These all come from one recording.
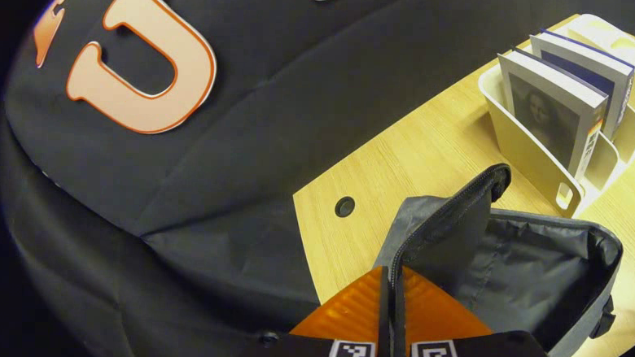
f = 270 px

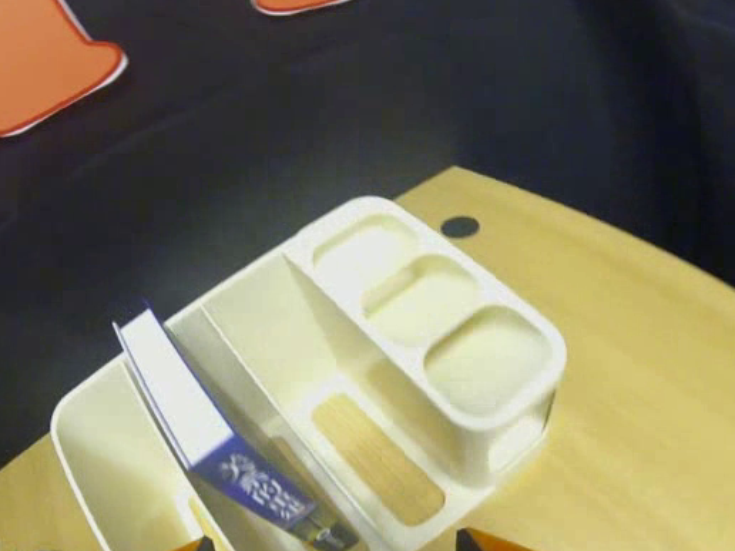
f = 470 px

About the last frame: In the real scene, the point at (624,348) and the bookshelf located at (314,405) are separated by 31 cm, point to point.
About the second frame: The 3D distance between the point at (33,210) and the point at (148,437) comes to 28 cm.
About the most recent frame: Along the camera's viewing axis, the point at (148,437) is 36 cm out.
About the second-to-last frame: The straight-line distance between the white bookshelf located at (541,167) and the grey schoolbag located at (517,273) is 19 cm.
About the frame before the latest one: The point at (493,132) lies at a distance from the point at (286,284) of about 81 cm.
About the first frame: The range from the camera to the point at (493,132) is 44 cm.
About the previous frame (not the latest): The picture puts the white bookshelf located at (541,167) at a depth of 28 cm.
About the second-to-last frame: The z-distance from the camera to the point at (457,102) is 53 cm.
